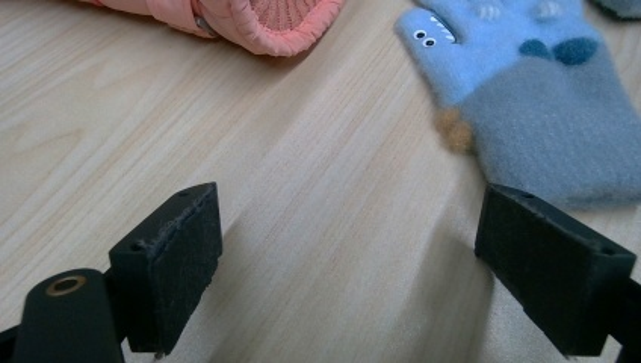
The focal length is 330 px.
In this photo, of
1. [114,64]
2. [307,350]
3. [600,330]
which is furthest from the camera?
[114,64]

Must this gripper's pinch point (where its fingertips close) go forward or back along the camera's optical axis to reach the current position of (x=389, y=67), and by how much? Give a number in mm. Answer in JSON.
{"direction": "forward", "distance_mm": 27}

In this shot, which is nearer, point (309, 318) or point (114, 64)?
point (309, 318)

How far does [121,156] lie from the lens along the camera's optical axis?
11.9cm

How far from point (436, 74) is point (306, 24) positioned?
5.6 cm

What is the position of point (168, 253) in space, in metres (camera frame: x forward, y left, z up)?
(0.064, 0.030, -0.014)

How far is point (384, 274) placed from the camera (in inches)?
3.93

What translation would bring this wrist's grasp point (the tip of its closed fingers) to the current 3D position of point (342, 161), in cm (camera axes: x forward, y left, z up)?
(0.5, 0.2, 1.5)

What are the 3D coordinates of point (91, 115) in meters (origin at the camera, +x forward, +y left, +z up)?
(0.127, 0.090, 0.026)

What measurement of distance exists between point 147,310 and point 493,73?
0.132 meters

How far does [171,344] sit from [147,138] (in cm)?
8.3

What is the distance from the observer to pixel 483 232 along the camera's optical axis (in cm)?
8.8

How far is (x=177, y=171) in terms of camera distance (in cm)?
11.6

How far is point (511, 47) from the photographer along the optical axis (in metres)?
0.129

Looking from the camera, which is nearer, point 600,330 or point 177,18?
point 600,330

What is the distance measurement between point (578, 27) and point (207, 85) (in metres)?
0.155

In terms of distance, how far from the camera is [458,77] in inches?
4.93

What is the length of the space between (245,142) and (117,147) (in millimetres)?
48

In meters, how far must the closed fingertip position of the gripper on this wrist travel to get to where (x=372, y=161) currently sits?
0.018

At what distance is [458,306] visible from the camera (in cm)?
9.6

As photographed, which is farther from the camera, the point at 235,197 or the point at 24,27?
the point at 24,27

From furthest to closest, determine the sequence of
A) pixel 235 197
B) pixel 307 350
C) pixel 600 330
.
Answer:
1. pixel 235 197
2. pixel 307 350
3. pixel 600 330

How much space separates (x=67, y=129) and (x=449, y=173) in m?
0.144

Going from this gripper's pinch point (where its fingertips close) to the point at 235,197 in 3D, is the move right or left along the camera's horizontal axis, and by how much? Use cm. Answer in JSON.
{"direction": "left", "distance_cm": 3.9}

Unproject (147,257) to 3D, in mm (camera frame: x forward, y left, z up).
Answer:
(58, 31, -13)

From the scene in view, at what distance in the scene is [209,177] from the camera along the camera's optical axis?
11.5 centimetres

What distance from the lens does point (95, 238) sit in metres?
0.105
